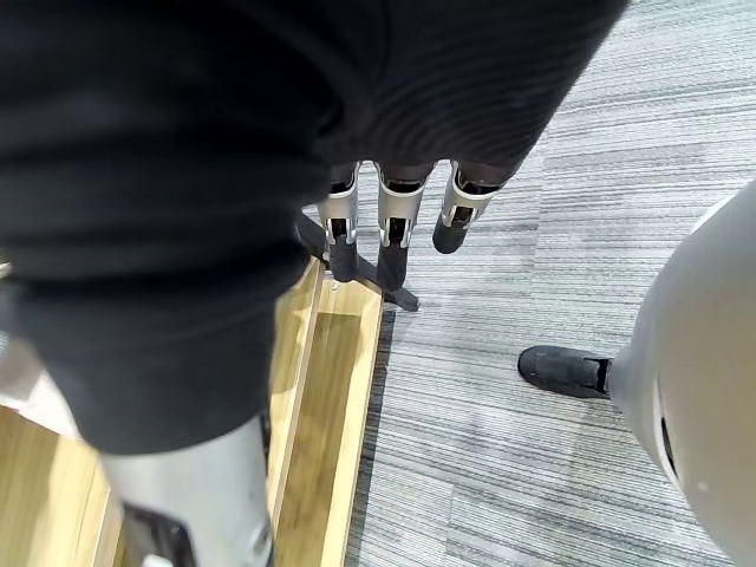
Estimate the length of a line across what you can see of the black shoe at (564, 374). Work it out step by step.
Physical size ~ 6.4 cm
Endpoints: (561, 394), (568, 348)
Size in the image = sqrt((568 - 561)**2 + (394 - 348)**2) = 47 px
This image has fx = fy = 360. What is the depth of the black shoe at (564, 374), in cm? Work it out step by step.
Depth = focal length * physical size / size in the image = 360 * 6.4 / 47 = 49.0 cm
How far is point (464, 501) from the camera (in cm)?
53.1
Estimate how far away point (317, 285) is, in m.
0.40
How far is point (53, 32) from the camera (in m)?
0.03
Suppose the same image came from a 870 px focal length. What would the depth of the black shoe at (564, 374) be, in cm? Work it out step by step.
Depth = focal length * physical size / size in the image = 870 * 6.4 / 47 = 118.5 cm
